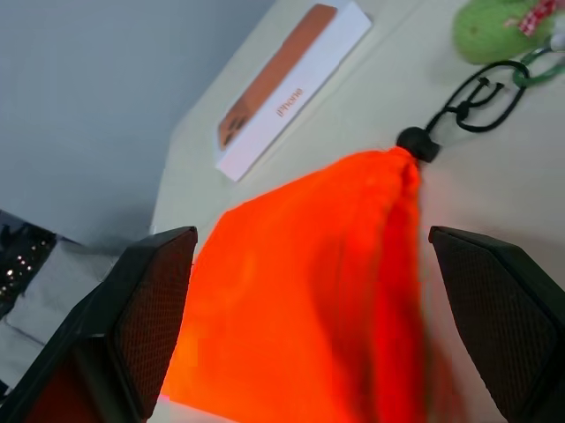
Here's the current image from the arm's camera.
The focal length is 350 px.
Operator: Tell me which of the spot at (394, 206) and the spot at (149, 252) sits nearer to the lens.
Robot: The spot at (149, 252)
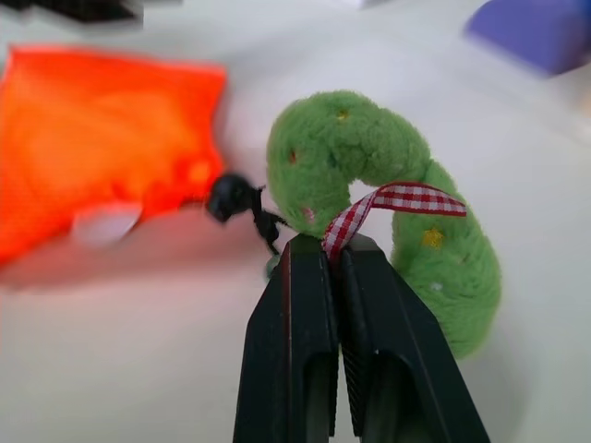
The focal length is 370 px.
Operator: Tell me which of the spot at (99, 223) and the fuzzy green wreath-shaped tag @ (414, 159) sits nearer to the lens.
Robot: The fuzzy green wreath-shaped tag @ (414, 159)
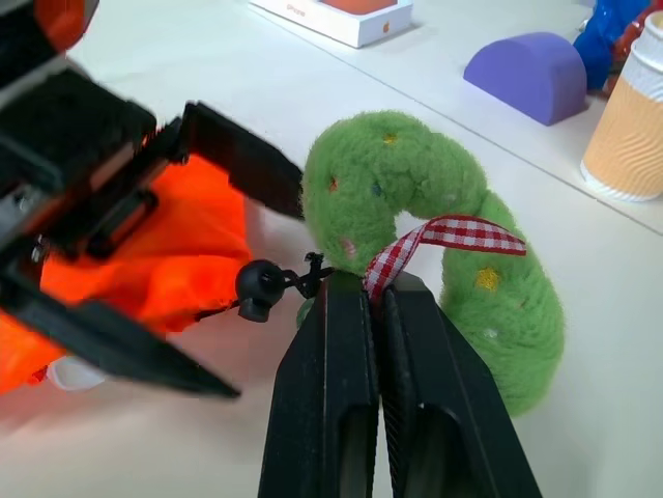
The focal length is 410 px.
Operator: Tell me which of the fuzzy green tag @ (415, 176) and the spot at (584, 87) sits nearer to the lens.
Robot: The fuzzy green tag @ (415, 176)
